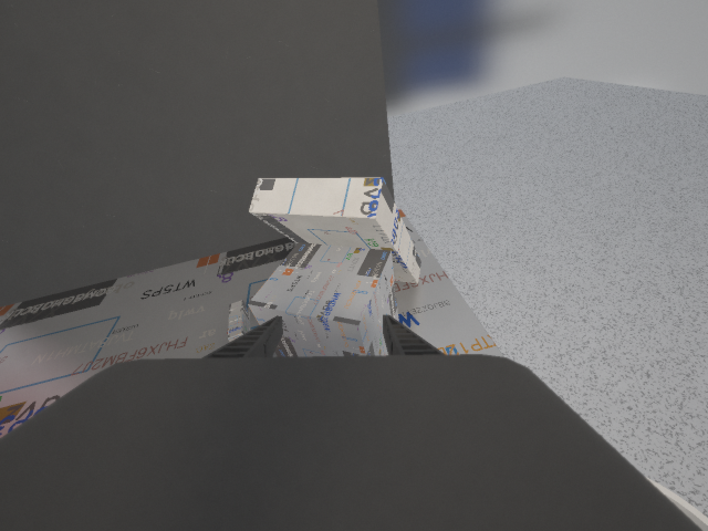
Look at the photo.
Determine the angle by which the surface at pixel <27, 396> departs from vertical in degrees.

90 deg

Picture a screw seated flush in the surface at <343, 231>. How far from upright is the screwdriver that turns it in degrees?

55 deg

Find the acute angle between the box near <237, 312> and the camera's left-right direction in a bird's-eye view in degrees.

73 deg

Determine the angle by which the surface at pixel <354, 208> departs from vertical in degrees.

55 deg

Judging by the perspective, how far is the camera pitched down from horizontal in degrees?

39 deg

